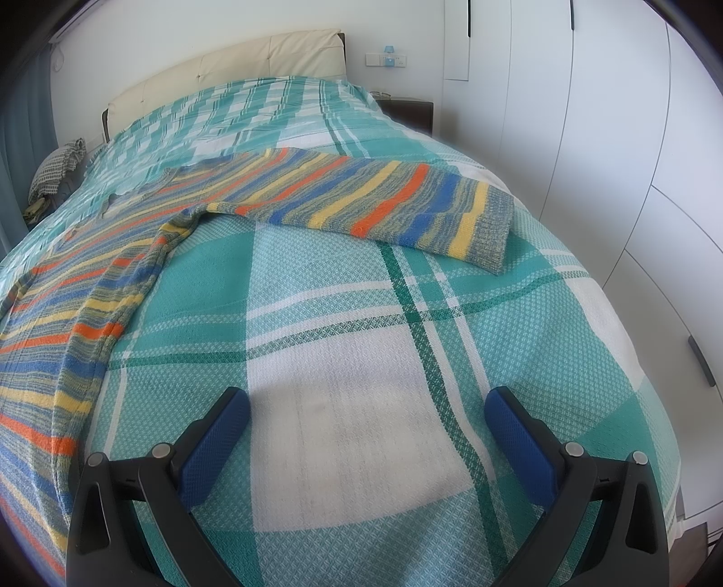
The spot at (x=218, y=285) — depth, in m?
0.144
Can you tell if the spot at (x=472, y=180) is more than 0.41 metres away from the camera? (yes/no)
No
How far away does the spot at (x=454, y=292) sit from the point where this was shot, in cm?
13.2
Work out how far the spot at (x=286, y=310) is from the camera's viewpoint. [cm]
12.9
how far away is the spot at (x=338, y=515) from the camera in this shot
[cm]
7.2
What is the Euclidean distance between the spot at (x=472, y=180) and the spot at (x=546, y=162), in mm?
933
